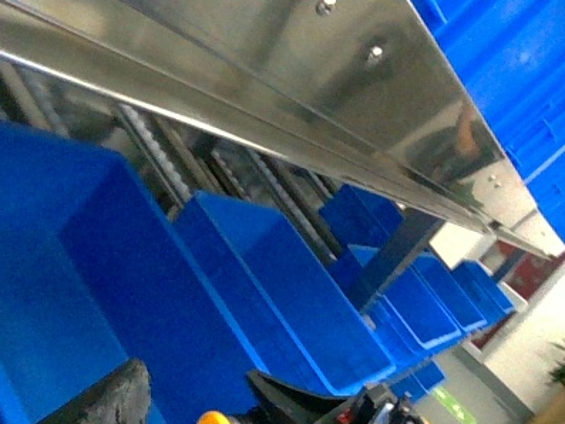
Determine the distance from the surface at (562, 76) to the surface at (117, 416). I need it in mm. 578
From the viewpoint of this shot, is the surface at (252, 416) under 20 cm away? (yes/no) no
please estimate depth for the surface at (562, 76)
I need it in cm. 54.9
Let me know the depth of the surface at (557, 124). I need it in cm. 66.5
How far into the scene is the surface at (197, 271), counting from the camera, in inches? 28.9
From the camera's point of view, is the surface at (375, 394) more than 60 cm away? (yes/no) no
